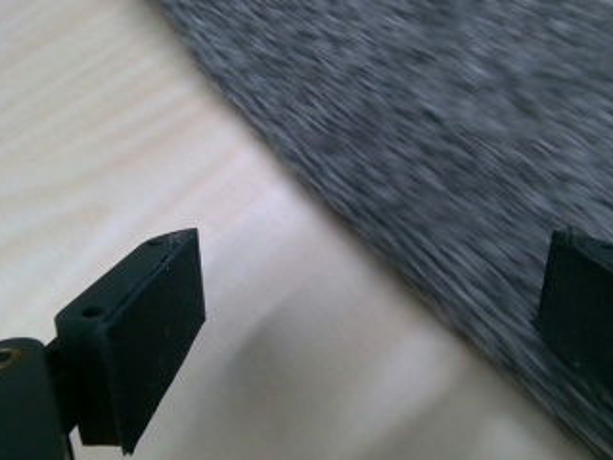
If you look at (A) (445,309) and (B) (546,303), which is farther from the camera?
(A) (445,309)

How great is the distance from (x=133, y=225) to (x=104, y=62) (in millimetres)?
76

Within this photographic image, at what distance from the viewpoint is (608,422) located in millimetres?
80

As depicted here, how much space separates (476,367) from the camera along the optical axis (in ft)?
0.357

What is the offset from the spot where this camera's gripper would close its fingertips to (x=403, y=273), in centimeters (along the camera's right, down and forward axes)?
(1.1, 0.5, 0.7)

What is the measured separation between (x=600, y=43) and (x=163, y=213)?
0.160 meters

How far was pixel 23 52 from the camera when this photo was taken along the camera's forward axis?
0.175 metres

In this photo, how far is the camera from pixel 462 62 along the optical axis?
0.140 metres

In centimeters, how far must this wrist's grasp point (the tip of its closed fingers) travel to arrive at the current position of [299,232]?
2.7

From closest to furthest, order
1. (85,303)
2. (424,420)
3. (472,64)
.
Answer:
1. (85,303)
2. (424,420)
3. (472,64)

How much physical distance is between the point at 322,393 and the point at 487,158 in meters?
0.084

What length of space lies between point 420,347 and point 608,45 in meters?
0.123

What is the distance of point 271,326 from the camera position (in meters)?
0.119

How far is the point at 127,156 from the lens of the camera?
0.149m

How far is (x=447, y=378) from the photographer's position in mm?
109

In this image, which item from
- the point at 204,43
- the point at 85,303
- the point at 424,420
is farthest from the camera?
the point at 204,43

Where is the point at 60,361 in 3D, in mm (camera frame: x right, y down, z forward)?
(-38, 20, 66)

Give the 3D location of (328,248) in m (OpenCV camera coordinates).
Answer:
(0.007, 0.006, 0.127)

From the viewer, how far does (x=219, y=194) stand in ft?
0.455

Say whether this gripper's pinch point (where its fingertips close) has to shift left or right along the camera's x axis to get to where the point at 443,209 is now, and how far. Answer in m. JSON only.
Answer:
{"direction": "right", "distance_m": 0.023}

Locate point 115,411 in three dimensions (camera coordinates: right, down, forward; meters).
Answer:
(-0.030, 0.028, 0.067)

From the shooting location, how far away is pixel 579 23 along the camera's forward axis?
141mm

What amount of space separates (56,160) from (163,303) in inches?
3.93

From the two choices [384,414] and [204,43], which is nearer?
[384,414]

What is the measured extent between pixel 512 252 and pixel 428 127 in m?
0.048

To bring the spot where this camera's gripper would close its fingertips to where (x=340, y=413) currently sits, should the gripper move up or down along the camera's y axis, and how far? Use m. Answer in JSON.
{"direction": "down", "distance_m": 0.040}

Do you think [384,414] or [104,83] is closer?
[384,414]
